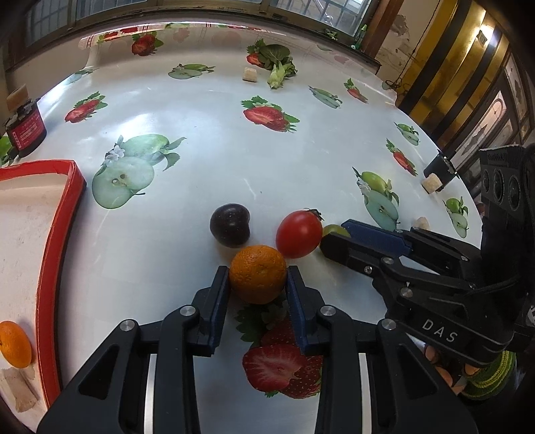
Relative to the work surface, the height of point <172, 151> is 0cm.
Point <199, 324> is 4cm above the work surface.
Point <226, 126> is 0cm above the work surface.
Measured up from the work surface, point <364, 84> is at 3cm.
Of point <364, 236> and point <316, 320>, point <364, 236> is lower.
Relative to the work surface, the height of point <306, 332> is 6cm.
